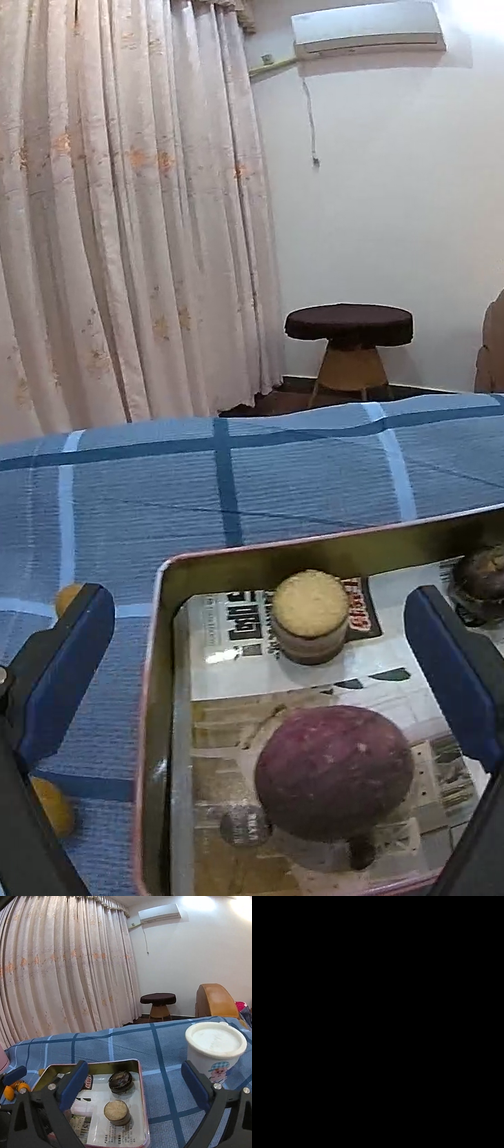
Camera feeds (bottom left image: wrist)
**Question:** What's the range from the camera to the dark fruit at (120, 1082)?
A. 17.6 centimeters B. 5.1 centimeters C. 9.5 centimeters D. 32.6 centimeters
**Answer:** A.

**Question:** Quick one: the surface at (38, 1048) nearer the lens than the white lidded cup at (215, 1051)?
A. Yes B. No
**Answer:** B.

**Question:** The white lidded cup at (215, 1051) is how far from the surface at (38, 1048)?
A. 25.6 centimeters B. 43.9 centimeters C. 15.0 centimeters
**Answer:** B.

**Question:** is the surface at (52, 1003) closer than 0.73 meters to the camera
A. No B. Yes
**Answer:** A.

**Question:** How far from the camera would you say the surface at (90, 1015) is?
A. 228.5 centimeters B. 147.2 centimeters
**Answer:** B.

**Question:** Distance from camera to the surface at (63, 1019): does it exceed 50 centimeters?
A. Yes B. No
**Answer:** A.

